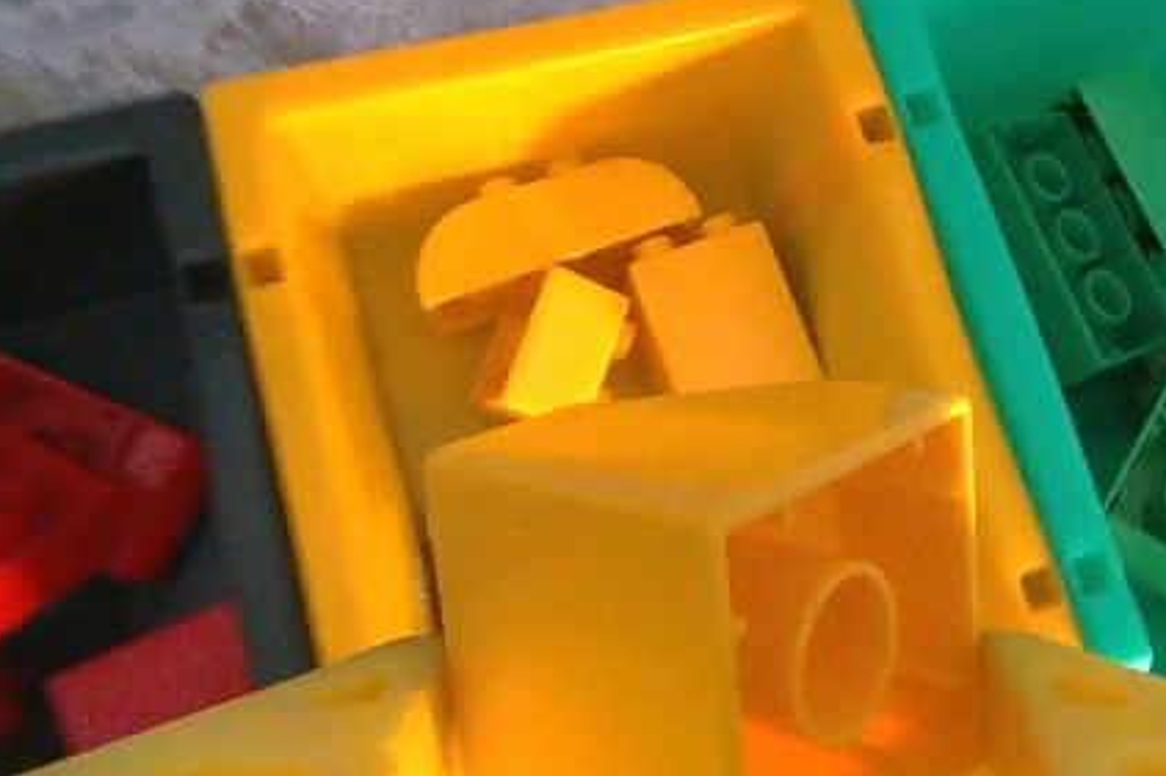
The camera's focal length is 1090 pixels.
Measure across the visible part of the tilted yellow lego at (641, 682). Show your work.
Physical size: about 4.3 cm
Opposite edges: (450, 702), (978, 648)
Apparent size = sqrt((978 - 450)^2 + (702 - 648)^2) = 531 px
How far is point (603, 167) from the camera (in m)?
0.24
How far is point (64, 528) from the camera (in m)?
0.20
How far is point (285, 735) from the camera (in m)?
0.07
